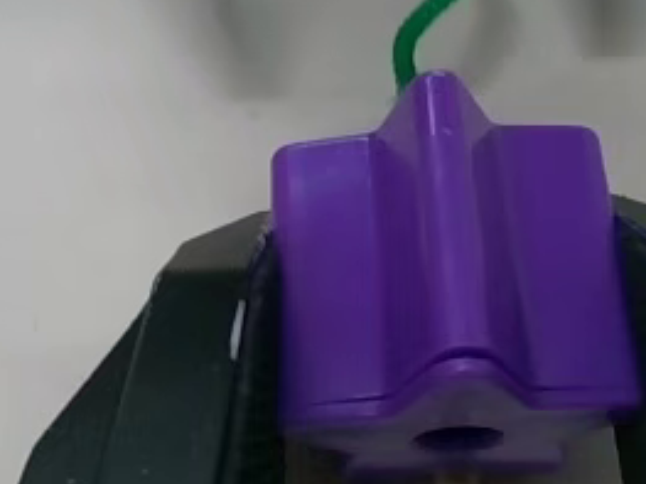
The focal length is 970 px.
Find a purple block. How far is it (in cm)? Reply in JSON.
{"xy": [453, 298], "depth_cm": 7.3}
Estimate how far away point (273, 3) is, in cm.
12.5
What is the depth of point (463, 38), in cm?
12.3
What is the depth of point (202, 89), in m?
0.117
